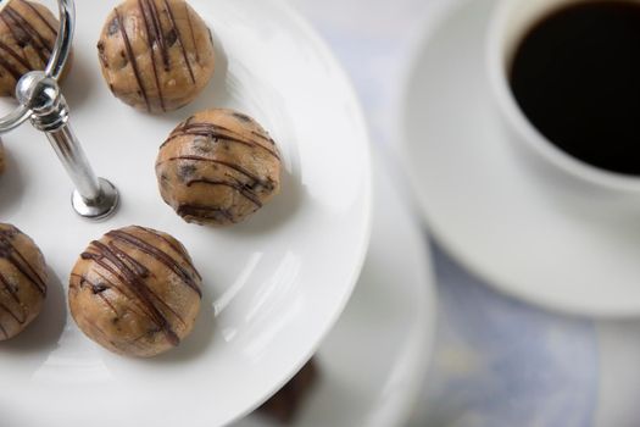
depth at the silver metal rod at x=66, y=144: 12.4 inches
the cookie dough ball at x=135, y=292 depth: 12.6 inches
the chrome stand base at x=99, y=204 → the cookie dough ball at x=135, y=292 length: 1.3 inches
